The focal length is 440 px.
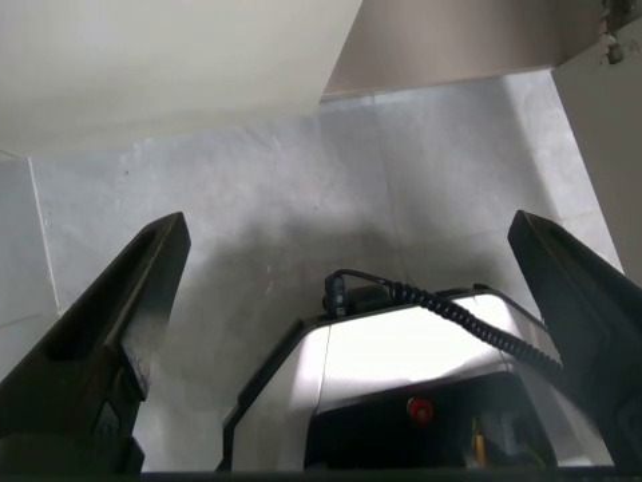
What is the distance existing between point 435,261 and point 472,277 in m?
0.08

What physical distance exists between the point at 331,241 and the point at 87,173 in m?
0.39

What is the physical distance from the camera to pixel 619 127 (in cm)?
58.2

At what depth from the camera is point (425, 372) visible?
52.0 centimetres

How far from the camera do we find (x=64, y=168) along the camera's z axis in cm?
63.4

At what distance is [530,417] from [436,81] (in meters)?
0.47

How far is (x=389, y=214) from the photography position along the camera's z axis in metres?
0.73

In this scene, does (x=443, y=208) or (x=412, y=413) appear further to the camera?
(x=443, y=208)

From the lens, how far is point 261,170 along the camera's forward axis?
69.3cm

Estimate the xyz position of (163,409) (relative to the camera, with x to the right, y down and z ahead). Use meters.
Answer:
(-0.249, 0.267, 0.682)

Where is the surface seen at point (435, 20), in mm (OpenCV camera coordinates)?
(165, -316, 622)

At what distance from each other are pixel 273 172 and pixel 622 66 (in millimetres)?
498

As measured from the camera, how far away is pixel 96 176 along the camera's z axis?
2.107ft

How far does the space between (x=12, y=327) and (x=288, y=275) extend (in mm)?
378

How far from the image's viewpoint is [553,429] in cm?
51.1

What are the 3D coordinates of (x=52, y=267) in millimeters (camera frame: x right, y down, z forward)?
(-398, 39, 638)

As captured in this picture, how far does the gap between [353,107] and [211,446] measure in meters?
0.60

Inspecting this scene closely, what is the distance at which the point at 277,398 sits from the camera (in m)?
0.49

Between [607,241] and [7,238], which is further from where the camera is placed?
[607,241]

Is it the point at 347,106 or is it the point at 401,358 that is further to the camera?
the point at 347,106

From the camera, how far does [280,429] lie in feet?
1.63
